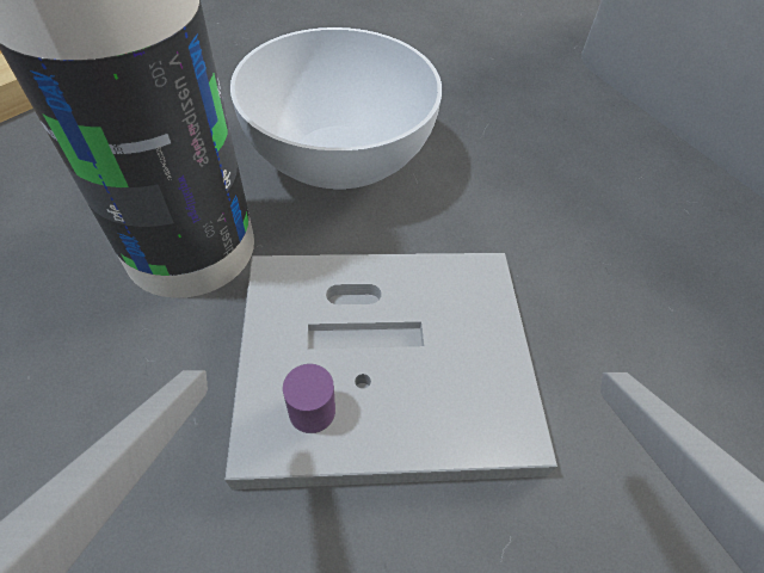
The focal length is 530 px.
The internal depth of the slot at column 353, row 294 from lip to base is 0.7 cm.
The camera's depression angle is 54°.
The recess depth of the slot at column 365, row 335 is 0.5 cm.
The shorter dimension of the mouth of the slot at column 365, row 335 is 1.1 cm.
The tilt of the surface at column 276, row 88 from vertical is 26°.
